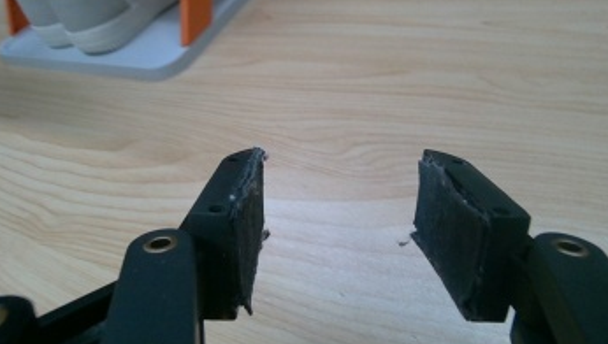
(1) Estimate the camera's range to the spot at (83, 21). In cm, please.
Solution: Approximately 30.9 centimeters.
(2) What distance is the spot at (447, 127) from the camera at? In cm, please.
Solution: 21.1 centimeters.
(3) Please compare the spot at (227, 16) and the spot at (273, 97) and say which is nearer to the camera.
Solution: Closer: the spot at (273, 97)
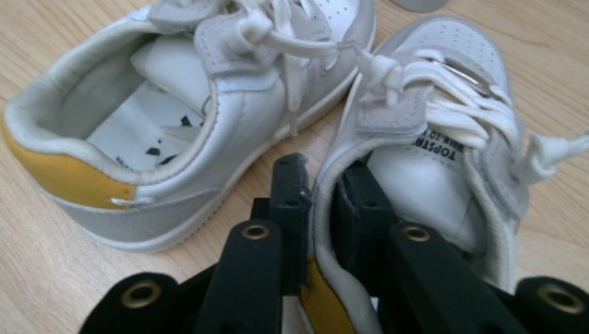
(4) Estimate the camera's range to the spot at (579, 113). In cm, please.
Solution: Approximately 17.3 centimeters.
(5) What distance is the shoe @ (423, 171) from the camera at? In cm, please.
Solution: 9.7 centimeters.
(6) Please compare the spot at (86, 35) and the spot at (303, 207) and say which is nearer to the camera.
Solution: Closer: the spot at (303, 207)
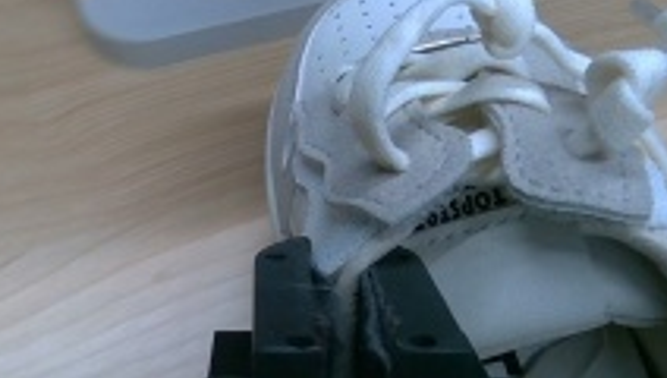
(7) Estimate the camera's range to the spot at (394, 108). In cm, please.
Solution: Approximately 11.4 centimeters.
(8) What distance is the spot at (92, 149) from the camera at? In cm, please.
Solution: 21.6 centimeters.
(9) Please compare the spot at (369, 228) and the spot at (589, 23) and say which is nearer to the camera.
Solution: Closer: the spot at (369, 228)
